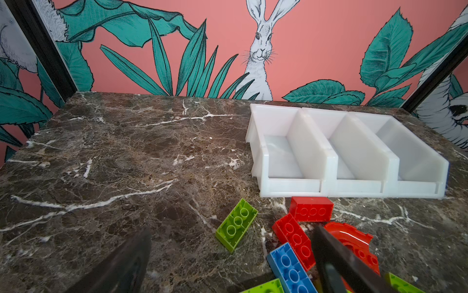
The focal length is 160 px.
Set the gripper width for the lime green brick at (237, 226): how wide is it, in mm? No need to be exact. 33 mm.
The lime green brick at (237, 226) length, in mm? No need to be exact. 67 mm.
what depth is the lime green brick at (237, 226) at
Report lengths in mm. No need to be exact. 234 mm.
